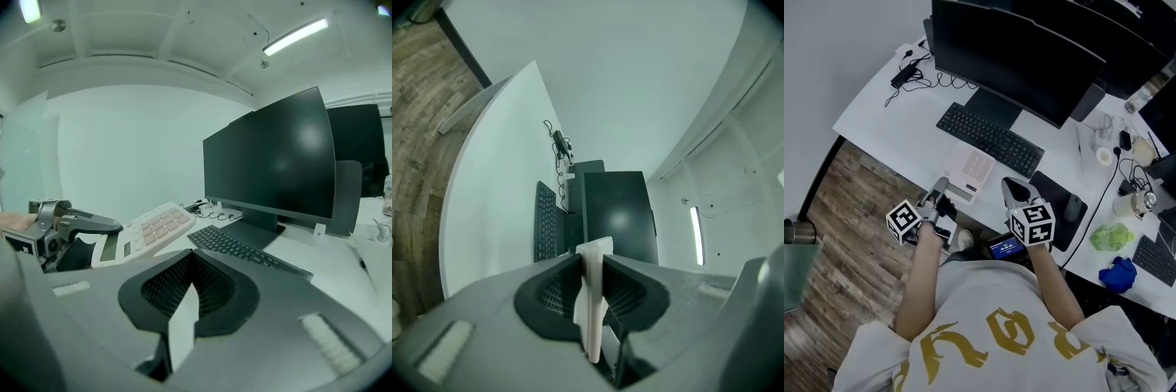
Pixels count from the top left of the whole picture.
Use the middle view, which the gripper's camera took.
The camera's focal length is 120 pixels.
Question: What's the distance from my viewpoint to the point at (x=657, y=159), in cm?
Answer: 203.6 centimetres

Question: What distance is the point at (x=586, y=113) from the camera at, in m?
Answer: 1.063 metres

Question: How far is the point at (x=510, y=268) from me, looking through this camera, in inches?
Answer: 7.3 inches

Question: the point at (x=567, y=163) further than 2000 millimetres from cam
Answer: nope

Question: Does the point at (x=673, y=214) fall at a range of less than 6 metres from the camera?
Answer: yep

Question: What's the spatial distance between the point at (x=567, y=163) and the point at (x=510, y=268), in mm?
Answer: 642 millimetres

